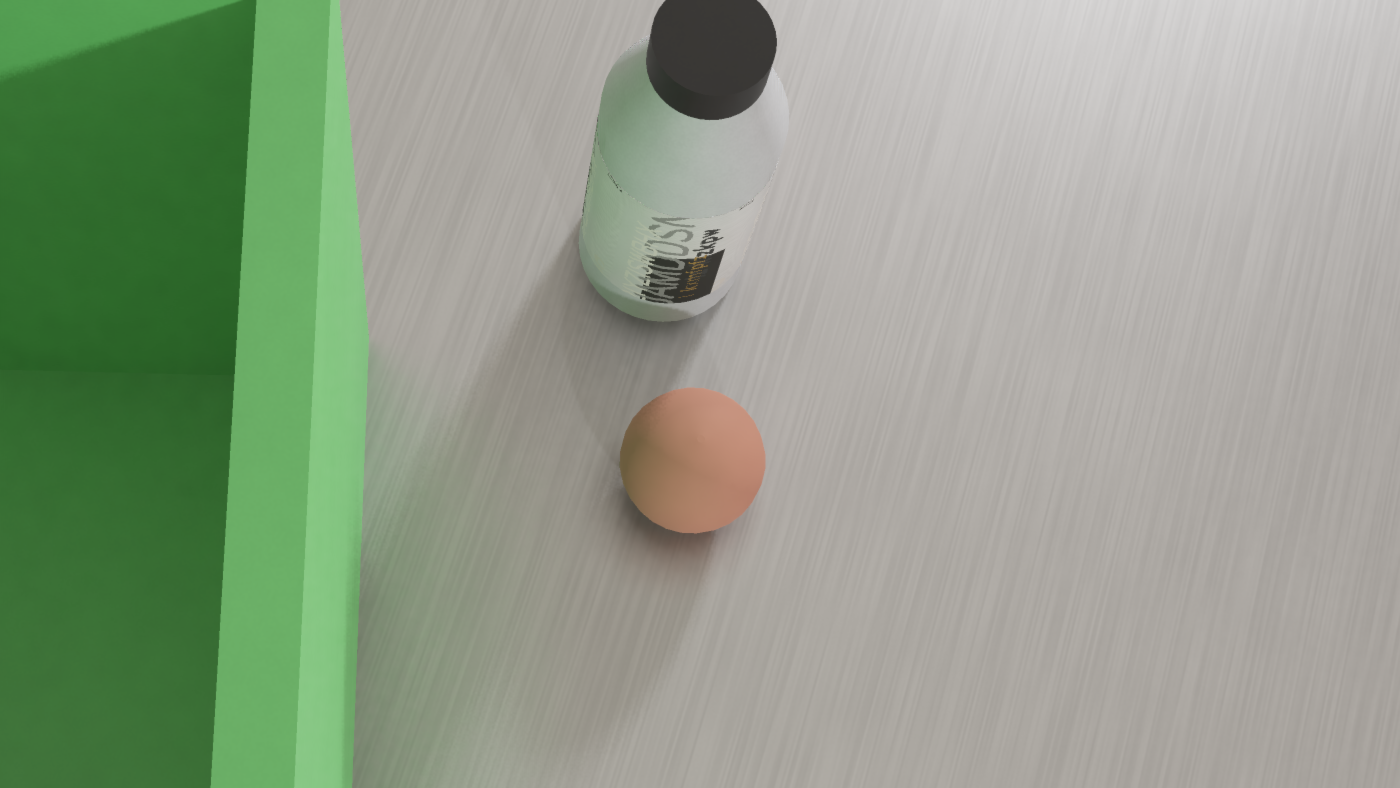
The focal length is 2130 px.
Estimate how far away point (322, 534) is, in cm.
40.8
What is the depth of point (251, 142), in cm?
38.3
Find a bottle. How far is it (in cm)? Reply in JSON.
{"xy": [683, 158], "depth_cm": 52.4}
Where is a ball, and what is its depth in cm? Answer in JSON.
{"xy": [692, 460], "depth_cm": 56.3}
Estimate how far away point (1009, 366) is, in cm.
62.5
